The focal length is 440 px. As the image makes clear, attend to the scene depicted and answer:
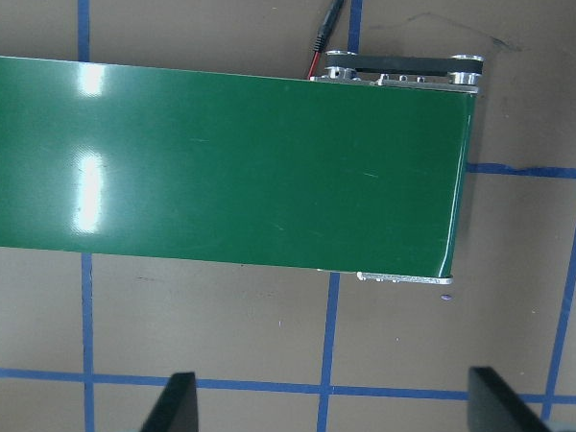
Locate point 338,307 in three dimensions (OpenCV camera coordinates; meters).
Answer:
(0.051, 0.092, 0.446)

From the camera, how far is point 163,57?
1.318 feet

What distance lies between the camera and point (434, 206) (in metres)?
0.36

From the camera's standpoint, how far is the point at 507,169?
41.9 centimetres

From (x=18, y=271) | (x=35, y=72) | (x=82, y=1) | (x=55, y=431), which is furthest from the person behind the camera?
(x=55, y=431)

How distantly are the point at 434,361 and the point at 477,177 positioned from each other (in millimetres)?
193

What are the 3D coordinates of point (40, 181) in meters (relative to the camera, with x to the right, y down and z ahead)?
(-0.196, -0.027, 0.357)

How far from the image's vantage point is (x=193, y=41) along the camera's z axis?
1.310 ft

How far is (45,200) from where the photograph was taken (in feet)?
1.18

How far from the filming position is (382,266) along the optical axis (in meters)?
0.36

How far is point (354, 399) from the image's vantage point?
46.5 centimetres

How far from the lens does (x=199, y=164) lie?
0.35m

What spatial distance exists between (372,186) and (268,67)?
0.15 meters

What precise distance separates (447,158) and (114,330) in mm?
357

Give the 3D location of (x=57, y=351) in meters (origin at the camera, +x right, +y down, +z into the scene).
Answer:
(-0.235, 0.138, 0.457)

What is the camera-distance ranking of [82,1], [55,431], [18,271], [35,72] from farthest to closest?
1. [55,431]
2. [18,271]
3. [82,1]
4. [35,72]

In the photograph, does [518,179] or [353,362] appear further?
[353,362]

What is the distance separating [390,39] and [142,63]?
0.737 ft

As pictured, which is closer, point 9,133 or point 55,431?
point 9,133

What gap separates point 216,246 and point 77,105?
0.15m

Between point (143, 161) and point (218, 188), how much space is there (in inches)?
2.46

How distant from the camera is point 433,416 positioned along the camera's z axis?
0.47 m

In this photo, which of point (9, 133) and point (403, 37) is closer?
point (9, 133)
